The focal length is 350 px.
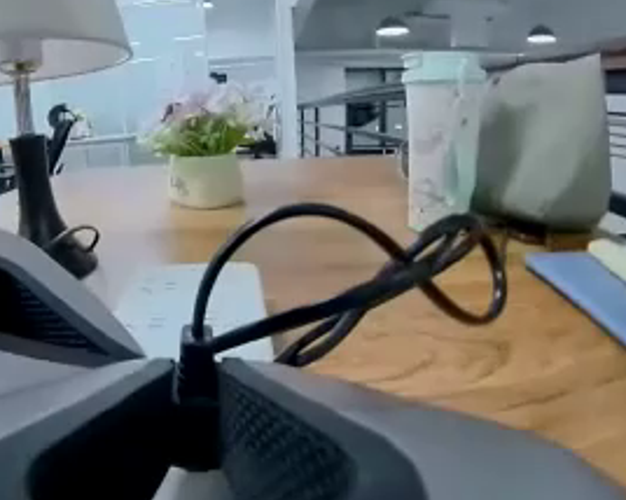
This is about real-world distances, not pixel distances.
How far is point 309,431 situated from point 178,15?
4.41 meters

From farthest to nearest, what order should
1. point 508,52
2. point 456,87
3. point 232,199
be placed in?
point 508,52
point 232,199
point 456,87

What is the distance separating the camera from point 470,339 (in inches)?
9.20

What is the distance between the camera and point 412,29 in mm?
4956

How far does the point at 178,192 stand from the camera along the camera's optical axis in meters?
0.49

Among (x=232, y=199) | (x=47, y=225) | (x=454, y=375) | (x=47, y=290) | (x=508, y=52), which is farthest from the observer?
(x=508, y=52)

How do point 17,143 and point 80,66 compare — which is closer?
point 17,143

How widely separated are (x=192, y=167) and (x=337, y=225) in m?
0.22

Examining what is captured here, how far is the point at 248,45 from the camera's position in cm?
381.2

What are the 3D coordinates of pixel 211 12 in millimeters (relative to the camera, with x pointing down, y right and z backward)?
(-2812, -1070, -3489)

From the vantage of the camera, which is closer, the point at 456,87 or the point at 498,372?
the point at 498,372

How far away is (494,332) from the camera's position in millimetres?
240

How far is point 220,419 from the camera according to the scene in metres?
0.11

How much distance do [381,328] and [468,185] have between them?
200mm

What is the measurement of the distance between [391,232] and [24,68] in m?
0.41

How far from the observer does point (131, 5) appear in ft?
10.02

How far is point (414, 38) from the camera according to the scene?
5049 mm

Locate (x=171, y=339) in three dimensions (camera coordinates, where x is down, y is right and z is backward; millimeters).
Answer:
(49, -70, -173)

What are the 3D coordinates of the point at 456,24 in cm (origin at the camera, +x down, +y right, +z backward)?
(-335.5, 245.4, -497.1)

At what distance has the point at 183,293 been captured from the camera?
217 mm

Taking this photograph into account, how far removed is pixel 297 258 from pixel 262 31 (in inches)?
170.60

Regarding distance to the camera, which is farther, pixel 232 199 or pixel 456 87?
pixel 232 199

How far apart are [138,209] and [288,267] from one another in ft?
0.95
